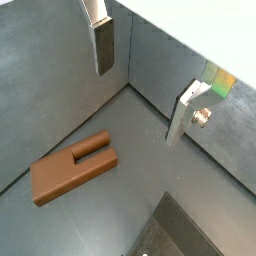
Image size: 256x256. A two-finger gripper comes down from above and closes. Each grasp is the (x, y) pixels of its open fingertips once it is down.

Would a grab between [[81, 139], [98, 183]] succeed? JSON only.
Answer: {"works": true}

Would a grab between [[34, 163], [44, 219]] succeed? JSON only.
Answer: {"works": false, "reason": "off_balance"}

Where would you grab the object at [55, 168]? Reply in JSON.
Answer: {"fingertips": [[78, 139], [94, 187]]}

